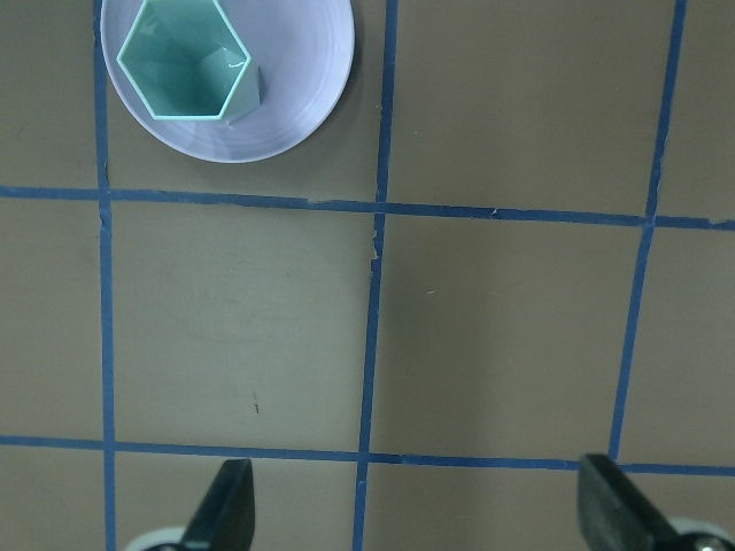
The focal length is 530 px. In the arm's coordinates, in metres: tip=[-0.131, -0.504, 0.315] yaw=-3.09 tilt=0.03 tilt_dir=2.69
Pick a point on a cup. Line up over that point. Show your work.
Cup: at (183, 59)
Going straight down, the gripper lands at: (377, 294)
Gap right in the image ~ -0.151 m
Gap up in the image ~ 0.198 m
Image right, in the arm's axes = (cos(yaw), sin(yaw)) = (cos(-3.09), sin(-3.09)) = (-0.999, -0.052)
Image up, in the arm's axes = (-sin(yaw), cos(yaw)) = (0.052, -0.999)
Move = gap right * image right + gap up * image up = -0.151 * (-0.999, -0.052) + 0.198 * (0.052, -0.999) = (0.161, -0.190) m
Goal = tip + move = (-0.131, -0.504) + (0.161, -0.190) = (0.030, -0.694) m
Length of the move = sqrt(0.161**2 + (-0.190)**2) = 0.249 m
Lined up already (within 0.02 m)? 0.249 >= 0.02, so no
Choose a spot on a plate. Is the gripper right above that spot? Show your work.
Plate: at (301, 98)
Going straight down, the gripper lands at: (377, 294)
Gap right in the image ~ -0.061 m
Gap up in the image ~ 0.172 m
Image right, in the arm's axes = (cos(yaw), sin(yaw)) = (cos(-3.09), sin(-3.09)) = (-0.999, -0.052)
Image up, in the arm's axes = (-sin(yaw), cos(yaw)) = (0.052, -0.999)
Move = gap right * image right + gap up * image up = -0.061 * (-0.999, -0.052) + 0.172 * (0.052, -0.999) = (0.070, -0.169) m
Goal = tip + move = (-0.131, -0.504) + (0.070, -0.169) = (-0.061, -0.673) m
Length of the move = sqrt(0.070**2 + (-0.169)**2) = 0.183 m
Lined up (within 0.02 m)? 0.183 >= 0.02, so no
